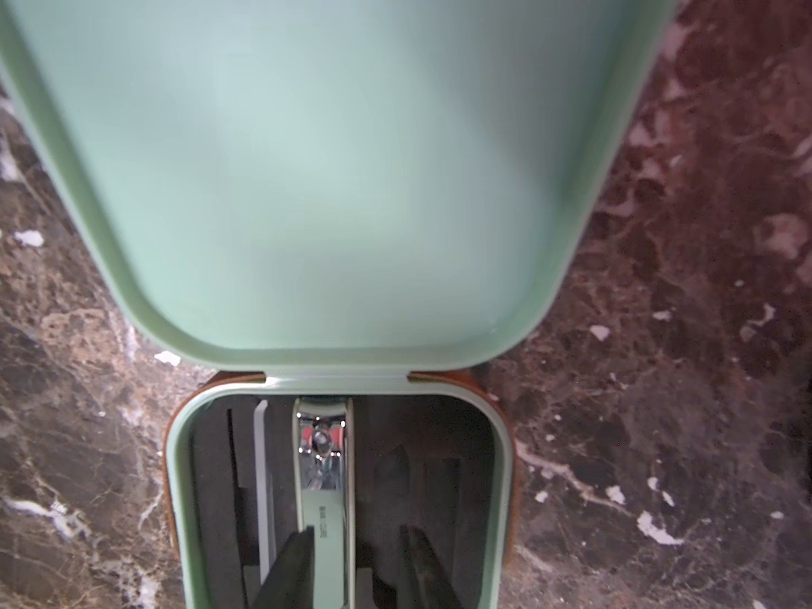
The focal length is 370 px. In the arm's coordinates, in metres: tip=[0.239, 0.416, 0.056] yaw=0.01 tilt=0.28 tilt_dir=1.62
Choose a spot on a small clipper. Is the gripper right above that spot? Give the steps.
Small clipper: at (321, 414)
Where the gripper would land: (355, 489)
Error right in the image ≈ -0.010 m
Error up in the image ≈ 0.025 m
Image right, in the arm's axes = (cos(yaw), sin(yaw)) = (cos(0.01), sin(0.01)) = (1.000, 0.010)
Image up, in the arm's axes = (-sin(yaw), cos(yaw)) = (-0.010, 1.000)
Move = error right × image right + error up × image up = -0.010 × (1.000, 0.010) + 0.025 × (-0.010, 1.000) = (-0.010, 0.025) m
Target = tip + move = (0.239, 0.416) + (-0.010, 0.025) = (0.229, 0.441) m
Distance to move = √((-0.010)² + 0.025²) = 0.027 m
Lined up (within 0.02 m)? 0.027 ≥ 0.02, so no
